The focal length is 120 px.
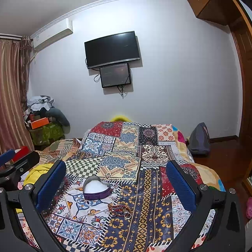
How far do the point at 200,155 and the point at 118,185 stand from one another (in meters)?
1.390

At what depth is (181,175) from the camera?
0.286 ft

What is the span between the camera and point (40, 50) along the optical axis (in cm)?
147.1

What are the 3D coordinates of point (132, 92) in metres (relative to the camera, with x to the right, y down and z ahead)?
(0.091, -0.445, 1.558)

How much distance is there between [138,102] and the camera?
1.590m

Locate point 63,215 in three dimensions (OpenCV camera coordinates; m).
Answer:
(-0.184, 0.278, 0.252)

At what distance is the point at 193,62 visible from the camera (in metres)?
1.282

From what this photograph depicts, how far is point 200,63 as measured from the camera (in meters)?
1.269

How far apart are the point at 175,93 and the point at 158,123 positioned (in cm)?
48.5

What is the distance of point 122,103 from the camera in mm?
1625

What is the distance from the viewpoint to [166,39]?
48.84 inches

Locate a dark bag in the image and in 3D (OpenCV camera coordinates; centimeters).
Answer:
[199,139], at (95.7, 16.5, 133.8)

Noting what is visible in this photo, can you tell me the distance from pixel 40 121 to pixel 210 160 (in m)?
2.354

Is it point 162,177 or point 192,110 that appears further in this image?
point 192,110

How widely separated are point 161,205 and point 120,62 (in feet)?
5.023

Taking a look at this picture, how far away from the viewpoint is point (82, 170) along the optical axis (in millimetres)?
473

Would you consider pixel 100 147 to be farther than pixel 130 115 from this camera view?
No

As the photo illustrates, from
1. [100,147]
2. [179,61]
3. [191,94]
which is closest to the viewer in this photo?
[100,147]
